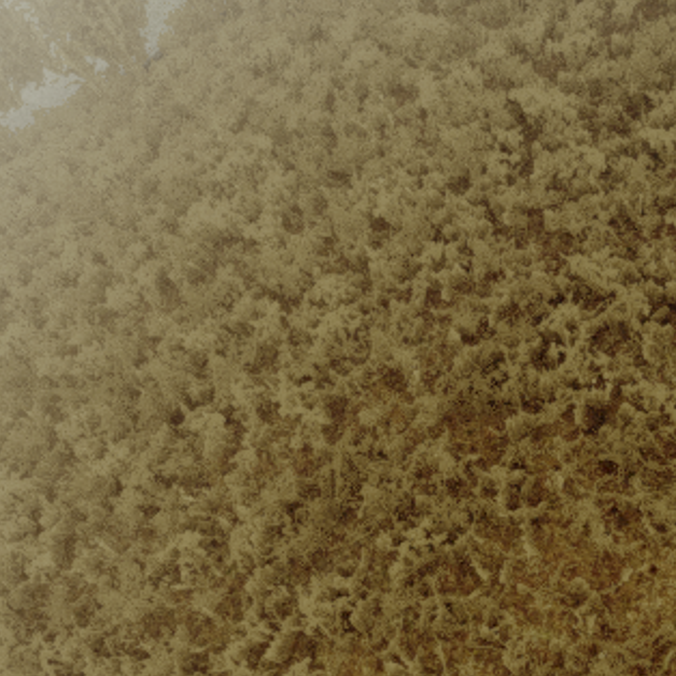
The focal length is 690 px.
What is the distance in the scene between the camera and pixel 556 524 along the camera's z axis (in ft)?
22.4

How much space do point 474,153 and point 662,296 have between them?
2.81 metres

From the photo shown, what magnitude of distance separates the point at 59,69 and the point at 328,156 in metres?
8.66

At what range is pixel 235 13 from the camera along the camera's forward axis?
13052 millimetres

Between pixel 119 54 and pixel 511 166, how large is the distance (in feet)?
26.8

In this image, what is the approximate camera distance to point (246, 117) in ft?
37.5

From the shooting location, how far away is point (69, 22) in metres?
12.9

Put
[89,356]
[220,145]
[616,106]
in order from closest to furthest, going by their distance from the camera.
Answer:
[616,106], [89,356], [220,145]

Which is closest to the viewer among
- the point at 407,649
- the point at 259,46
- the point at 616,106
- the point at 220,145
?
the point at 407,649

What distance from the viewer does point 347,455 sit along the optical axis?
23.7 ft

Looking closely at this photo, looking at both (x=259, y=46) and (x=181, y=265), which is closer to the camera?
(x=181, y=265)

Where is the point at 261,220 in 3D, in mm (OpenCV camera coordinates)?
(-1070, -1663, 9344)

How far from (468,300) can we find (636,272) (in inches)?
70.1

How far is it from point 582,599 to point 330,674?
7.70ft

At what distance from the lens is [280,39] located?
11.3 metres

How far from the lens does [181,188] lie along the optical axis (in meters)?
10.2

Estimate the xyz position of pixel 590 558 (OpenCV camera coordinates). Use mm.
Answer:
(2198, 1868, 6597)

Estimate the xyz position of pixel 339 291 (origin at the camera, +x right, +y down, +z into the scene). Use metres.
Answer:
(0.00, -0.63, 8.59)

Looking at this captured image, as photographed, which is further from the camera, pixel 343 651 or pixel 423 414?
pixel 423 414

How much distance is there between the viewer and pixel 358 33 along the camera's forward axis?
10668mm

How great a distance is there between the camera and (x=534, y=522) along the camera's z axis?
22.6 ft

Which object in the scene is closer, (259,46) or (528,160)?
(528,160)

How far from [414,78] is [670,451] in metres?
6.17
